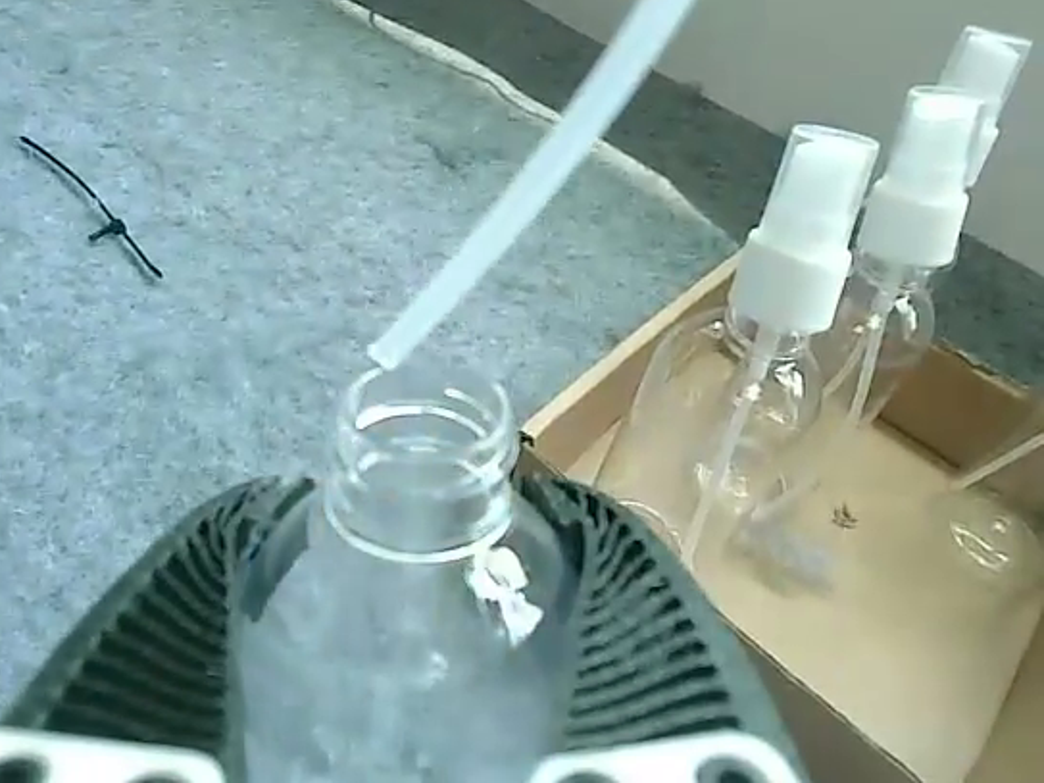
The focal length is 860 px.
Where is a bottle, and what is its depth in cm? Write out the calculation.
Position in the image: (404, 599)
Edges: (243, 574), (568, 574)
Apparent size = 568 − 243 = 325 px
Physical size ≈ 3.8 cm
Distance from the camera = focal length × physical size / apparent size = 860 × 3.8 / 325 = 10.1 cm
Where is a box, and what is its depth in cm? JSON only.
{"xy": [904, 676], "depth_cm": 25.5}
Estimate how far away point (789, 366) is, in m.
0.20
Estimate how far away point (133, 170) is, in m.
0.37
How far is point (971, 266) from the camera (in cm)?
41.8
